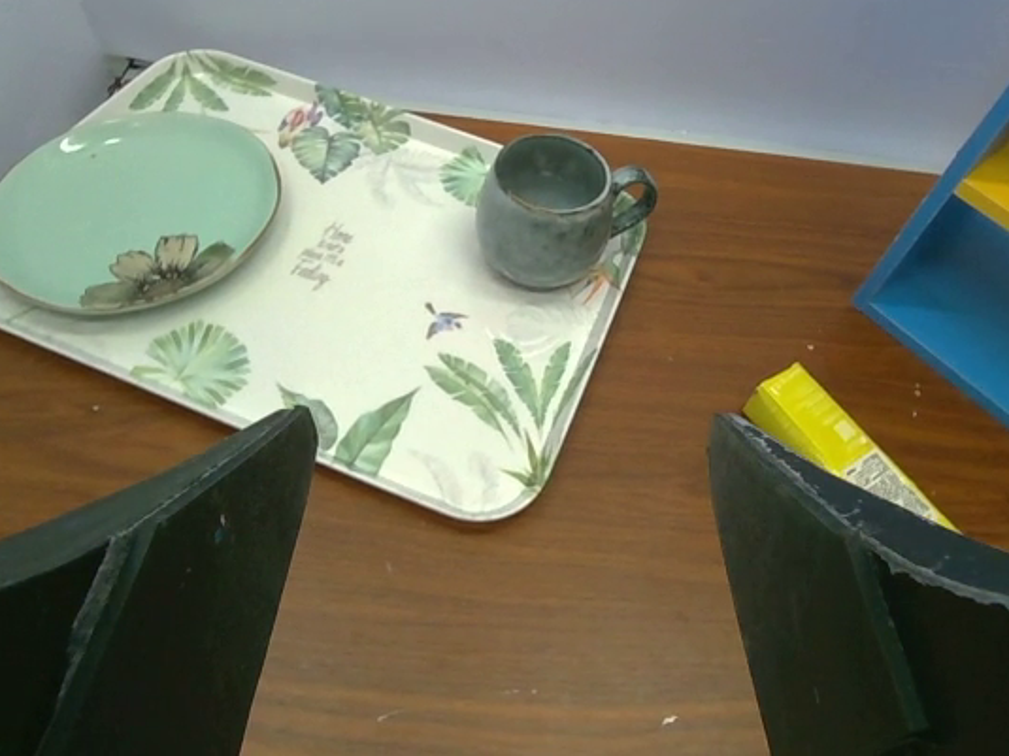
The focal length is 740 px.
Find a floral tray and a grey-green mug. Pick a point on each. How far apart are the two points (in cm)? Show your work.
Floral tray: pixel (438, 374), depth ≈ 49.2 cm
Grey-green mug: pixel (547, 219), depth ≈ 47.4 cm
Difference in the image plane ≈ 12.5 cm
Depth difference = 49.2 - 47.4 = 1.8 cm
Straight-line distance = √(difference in the image plane² + depth difference²) = √(12.5² + 1.8²) = 12.6 cm
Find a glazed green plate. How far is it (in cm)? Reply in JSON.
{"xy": [129, 213], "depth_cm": 53.0}
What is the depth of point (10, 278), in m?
0.47
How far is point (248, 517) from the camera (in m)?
0.11
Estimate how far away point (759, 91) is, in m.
0.67
